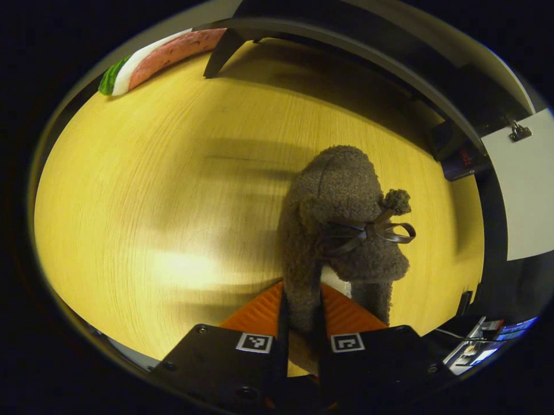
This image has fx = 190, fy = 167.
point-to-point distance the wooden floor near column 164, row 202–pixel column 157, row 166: 4.4 centimeters
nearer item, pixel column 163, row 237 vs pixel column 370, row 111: pixel column 163, row 237
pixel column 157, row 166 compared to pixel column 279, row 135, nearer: pixel column 157, row 166
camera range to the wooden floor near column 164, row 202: 15.0 centimeters
